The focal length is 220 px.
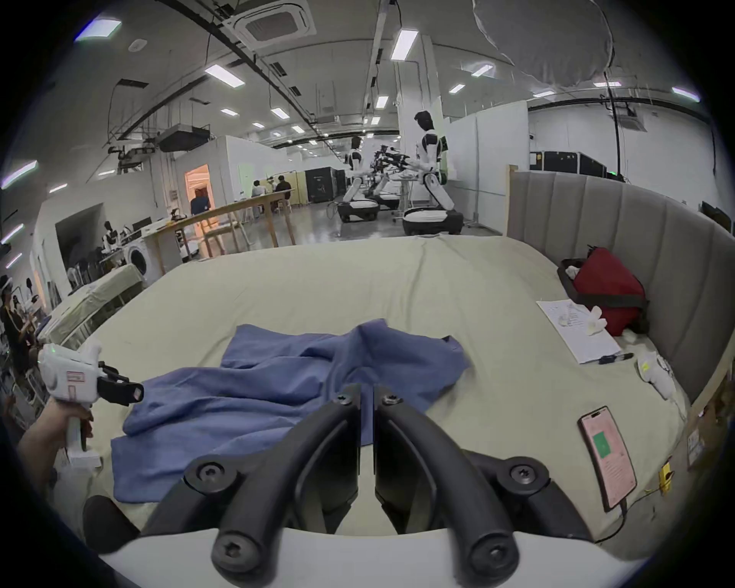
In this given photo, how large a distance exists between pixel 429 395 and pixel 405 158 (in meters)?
2.29

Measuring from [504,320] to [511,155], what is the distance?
2684 mm

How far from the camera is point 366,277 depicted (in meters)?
0.63

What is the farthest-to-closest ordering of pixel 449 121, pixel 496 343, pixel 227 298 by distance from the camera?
1. pixel 449 121
2. pixel 227 298
3. pixel 496 343

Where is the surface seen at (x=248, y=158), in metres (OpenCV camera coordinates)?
(-4.192, -4.784, 5.936)

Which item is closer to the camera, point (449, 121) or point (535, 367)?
point (535, 367)

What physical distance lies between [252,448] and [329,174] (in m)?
8.23

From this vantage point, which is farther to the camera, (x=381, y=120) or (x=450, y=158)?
(x=381, y=120)

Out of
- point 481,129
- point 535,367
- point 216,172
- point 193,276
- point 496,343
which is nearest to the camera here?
point 535,367

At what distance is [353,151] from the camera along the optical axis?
3.13 metres

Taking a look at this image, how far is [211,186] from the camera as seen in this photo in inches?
209.40

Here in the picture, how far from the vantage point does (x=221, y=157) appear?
4911mm

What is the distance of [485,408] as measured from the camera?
0.807 feet

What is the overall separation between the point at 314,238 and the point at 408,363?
10.238ft

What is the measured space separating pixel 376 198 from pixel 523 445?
4704mm

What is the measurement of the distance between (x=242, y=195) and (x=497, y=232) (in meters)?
7.22

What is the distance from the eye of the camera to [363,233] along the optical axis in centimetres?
306.0

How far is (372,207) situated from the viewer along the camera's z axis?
11.683 feet

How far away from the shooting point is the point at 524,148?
5.392ft

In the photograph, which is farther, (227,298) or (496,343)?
(227,298)

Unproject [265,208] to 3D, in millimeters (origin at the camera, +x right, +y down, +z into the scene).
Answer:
(-893, -755, 1670)

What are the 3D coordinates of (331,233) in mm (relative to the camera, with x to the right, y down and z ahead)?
(-574, -961, 3319)

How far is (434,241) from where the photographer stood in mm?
908
